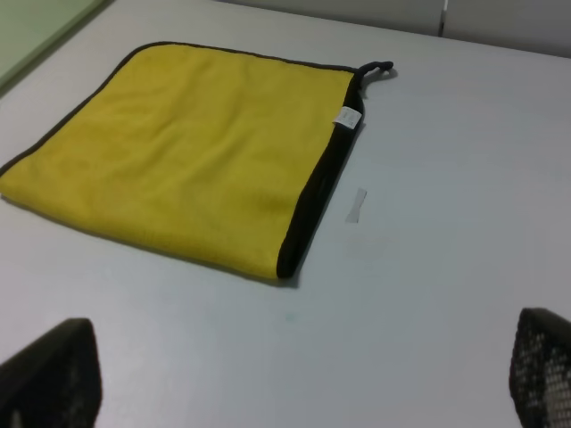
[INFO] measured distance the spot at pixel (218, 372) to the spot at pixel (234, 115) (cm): 25.9
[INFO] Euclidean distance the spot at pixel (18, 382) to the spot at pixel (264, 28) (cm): 62.1
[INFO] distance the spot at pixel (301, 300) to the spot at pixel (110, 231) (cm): 17.0
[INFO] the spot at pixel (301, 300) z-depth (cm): 39.8
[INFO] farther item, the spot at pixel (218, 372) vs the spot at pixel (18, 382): spot at pixel (218, 372)
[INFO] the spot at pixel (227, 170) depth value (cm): 47.3
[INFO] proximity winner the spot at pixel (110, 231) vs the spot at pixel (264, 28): spot at pixel (110, 231)
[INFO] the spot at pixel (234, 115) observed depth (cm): 52.4
